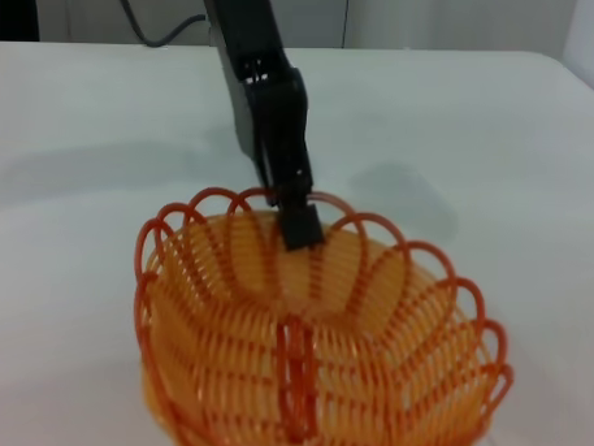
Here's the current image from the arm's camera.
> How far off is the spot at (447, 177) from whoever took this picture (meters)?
0.586 meters
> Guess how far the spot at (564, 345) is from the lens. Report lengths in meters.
0.442 meters
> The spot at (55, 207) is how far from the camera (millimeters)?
502 millimeters
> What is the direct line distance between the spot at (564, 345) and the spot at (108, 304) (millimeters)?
252 millimeters
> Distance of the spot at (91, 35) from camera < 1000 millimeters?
no
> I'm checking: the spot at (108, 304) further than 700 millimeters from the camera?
no
